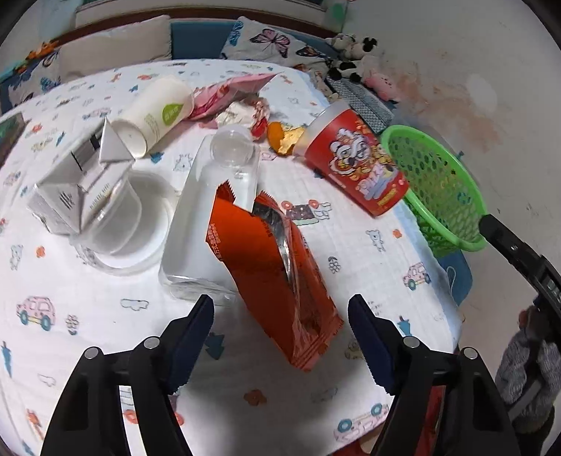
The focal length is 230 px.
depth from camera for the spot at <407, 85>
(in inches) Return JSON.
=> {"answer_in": 35.8}
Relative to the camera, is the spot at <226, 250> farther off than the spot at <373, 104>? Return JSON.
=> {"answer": false}
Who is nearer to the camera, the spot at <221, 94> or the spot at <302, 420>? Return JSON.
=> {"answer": "spot at <302, 420>"}
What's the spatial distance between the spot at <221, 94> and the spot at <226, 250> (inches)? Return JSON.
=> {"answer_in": 7.1}
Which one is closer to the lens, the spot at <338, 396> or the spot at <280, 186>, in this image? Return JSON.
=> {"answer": "spot at <338, 396>"}
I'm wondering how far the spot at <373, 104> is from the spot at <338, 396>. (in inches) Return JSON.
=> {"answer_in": 46.7}
